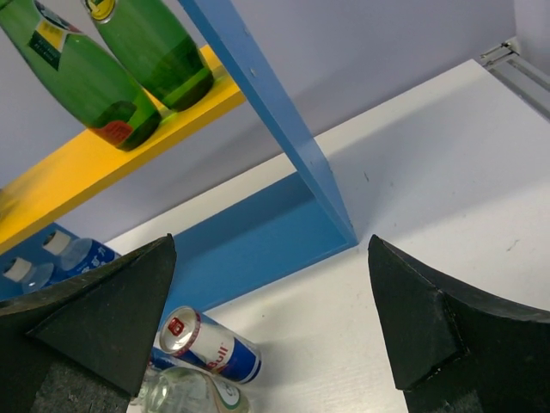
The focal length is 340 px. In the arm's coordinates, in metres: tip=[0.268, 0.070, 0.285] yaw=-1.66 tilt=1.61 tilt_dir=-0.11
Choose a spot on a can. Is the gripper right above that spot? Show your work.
Can: at (192, 337)
Where the gripper would land: (425, 394)
Error right in the image: about -0.192 m
Error up in the image: about 0.046 m
Image right, in the arm's axes = (cos(yaw), sin(yaw)) = (cos(-1.66), sin(-1.66)) = (-0.089, -0.996)
Image up, in the arm's axes = (-sin(yaw), cos(yaw)) = (0.996, -0.089)
Move = error right * image right + error up * image up = -0.192 * (-0.089, -0.996) + 0.046 * (0.996, -0.089) = (0.063, 0.187) m
New position = tip + move = (0.268, 0.070) + (0.063, 0.187) = (0.331, 0.257) m
Length of the move = sqrt(0.063^2 + 0.187^2) = 0.197 m
Lined up (within 0.02 m)? 0.197 >= 0.02, so no
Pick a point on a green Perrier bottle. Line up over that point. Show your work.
Green Perrier bottle: at (75, 69)
Where the gripper would land: (425, 394)
Error right in the image: about -0.157 m
Error up in the image: about 0.193 m
Image right, in the arm's axes = (cos(yaw), sin(yaw)) = (cos(-1.66), sin(-1.66)) = (-0.089, -0.996)
Image up, in the arm's axes = (-sin(yaw), cos(yaw)) = (0.996, -0.089)
Move = error right * image right + error up * image up = -0.157 * (-0.089, -0.996) + 0.193 * (0.996, -0.089) = (0.206, 0.139) m
New position = tip + move = (0.268, 0.070) + (0.206, 0.139) = (0.474, 0.209) m
Length of the move = sqrt(0.206^2 + 0.139^2) = 0.249 m
Lined up before moving (within 0.02 m)? 0.249 >= 0.02, so no
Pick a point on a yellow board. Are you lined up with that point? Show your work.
Yellow board: at (87, 165)
Where the gripper would land: (425, 394)
Error right in the image: about -0.270 m
Error up in the image: about 0.217 m
Image right, in the arm's axes = (cos(yaw), sin(yaw)) = (cos(-1.66), sin(-1.66)) = (-0.089, -0.996)
Image up, in the arm's axes = (-sin(yaw), cos(yaw)) = (0.996, -0.089)
Move = error right * image right + error up * image up = -0.270 * (-0.089, -0.996) + 0.217 * (0.996, -0.089) = (0.240, 0.250) m
New position = tip + move = (0.268, 0.070) + (0.240, 0.250) = (0.508, 0.320) m
Length of the move = sqrt(0.240^2 + 0.250^2) = 0.347 m
Lined up (within 0.02 m)? 0.347 >= 0.02, so no
